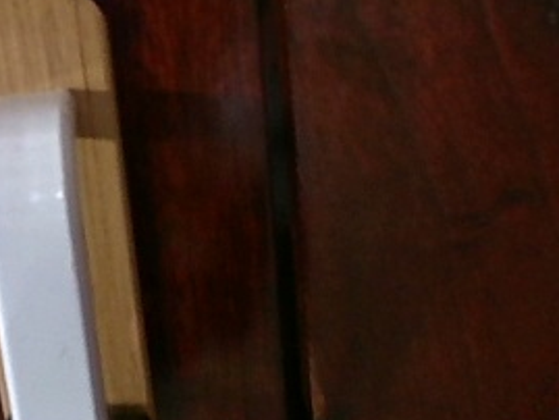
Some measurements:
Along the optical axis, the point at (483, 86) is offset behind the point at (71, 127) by 1 in.
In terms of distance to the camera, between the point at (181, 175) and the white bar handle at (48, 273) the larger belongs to the point at (181, 175).
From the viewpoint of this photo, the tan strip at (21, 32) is 5 in away.
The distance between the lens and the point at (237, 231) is 6 in.
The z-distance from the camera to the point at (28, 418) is 5 in.
